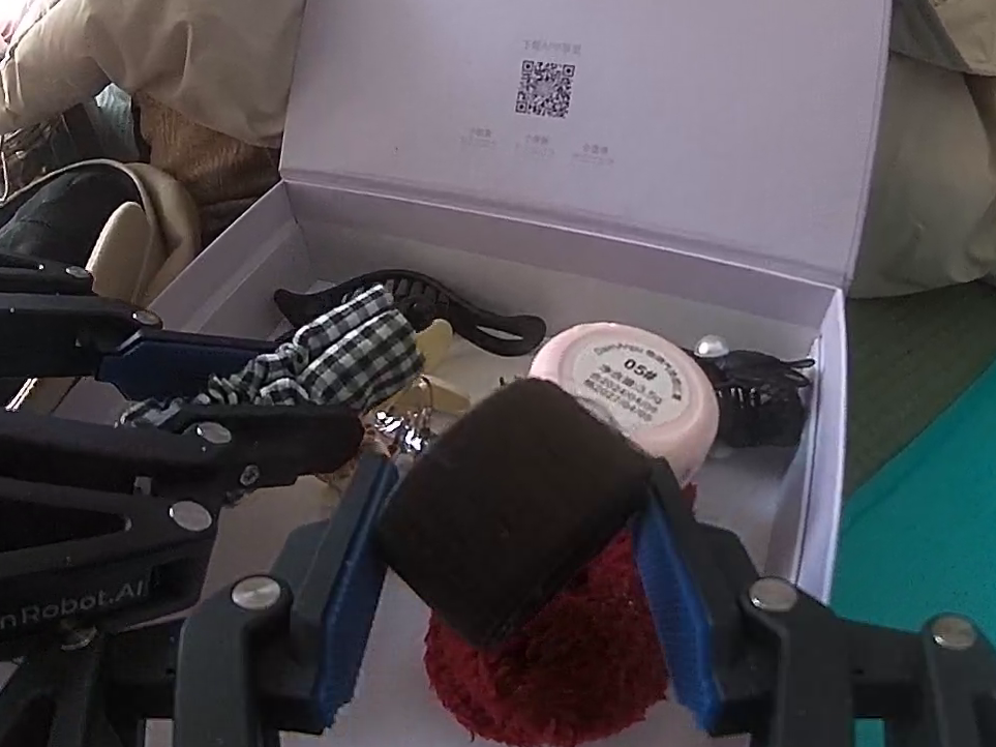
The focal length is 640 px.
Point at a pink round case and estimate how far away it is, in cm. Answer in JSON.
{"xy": [619, 383], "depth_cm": 15.3}
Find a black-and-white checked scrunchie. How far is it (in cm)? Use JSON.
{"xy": [352, 356], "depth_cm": 15.9}
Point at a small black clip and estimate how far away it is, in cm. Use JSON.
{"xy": [765, 383], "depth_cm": 18.5}
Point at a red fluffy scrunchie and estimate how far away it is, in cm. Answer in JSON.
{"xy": [544, 673], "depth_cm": 11.5}
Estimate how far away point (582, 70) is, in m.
0.203
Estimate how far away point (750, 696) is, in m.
0.064
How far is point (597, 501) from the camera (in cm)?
9.3
